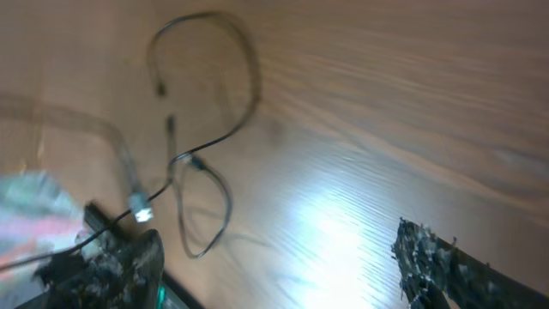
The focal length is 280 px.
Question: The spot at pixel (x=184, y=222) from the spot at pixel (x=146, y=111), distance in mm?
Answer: 228

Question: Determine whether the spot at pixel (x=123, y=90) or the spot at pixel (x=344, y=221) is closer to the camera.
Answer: spot at pixel (x=344, y=221)

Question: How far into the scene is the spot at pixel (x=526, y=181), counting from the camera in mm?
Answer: 243

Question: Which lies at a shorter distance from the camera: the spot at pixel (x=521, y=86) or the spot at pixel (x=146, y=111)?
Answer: spot at pixel (x=521, y=86)

